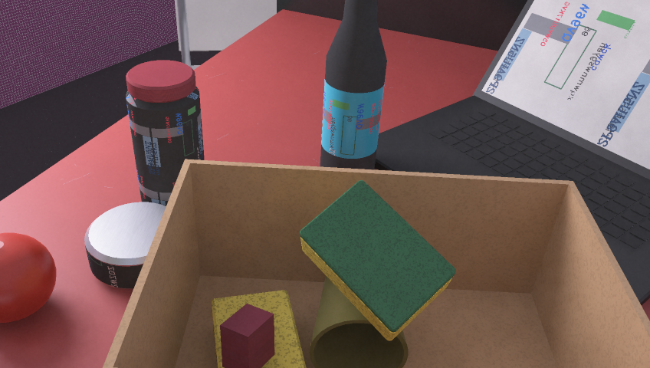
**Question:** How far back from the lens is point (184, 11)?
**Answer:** I'd say 189.2 cm.

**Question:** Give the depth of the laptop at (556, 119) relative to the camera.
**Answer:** 75.3 cm or so.

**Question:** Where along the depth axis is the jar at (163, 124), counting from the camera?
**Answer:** It's 52.2 cm away.

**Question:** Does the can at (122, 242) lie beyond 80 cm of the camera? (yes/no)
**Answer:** No

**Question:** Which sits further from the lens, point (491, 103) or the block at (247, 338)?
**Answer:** I think point (491, 103).

